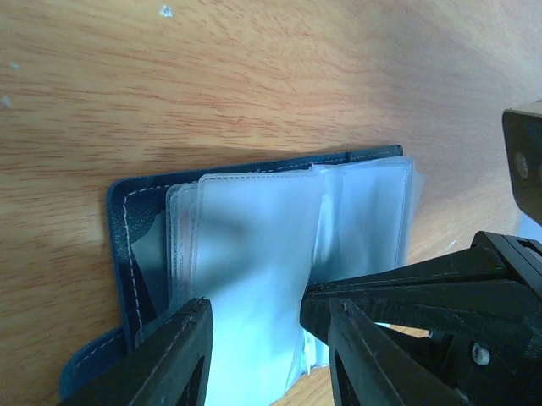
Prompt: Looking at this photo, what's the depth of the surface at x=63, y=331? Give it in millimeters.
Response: About 81 millimeters.

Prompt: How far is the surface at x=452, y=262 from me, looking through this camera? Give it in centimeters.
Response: Approximately 13.3 centimeters.

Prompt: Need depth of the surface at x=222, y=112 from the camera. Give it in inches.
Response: I'd say 4.1 inches.

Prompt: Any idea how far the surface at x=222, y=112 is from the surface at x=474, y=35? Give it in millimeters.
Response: Close to 249 millimeters.

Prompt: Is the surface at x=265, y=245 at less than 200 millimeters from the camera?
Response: yes

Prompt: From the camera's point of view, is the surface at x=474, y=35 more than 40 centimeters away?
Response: no

